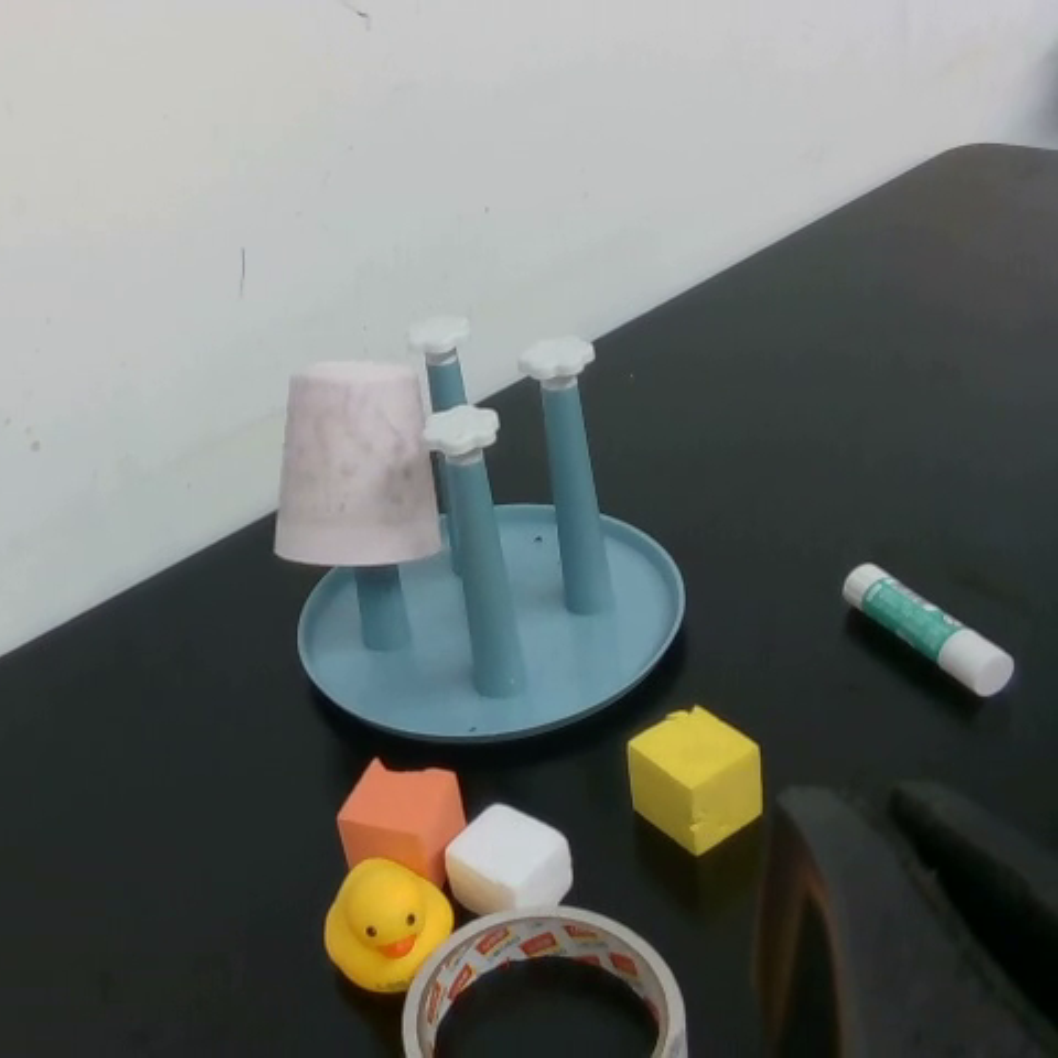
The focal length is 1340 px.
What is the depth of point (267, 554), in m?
0.79
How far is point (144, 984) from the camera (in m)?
0.52
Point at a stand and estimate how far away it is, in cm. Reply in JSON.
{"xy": [618, 640], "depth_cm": 64.1}
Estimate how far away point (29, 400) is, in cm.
72.6
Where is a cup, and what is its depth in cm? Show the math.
Position in the image: (353, 463)
Edge pixels: (358, 362), (358, 565)
Apparent span = 565 − 362 = 203 px
Physical span ≈ 9.1 cm
Distance from the camera = focal length × physical span ÷ apparent span = 1340 × 9.1 ÷ 203 = 60.1 cm
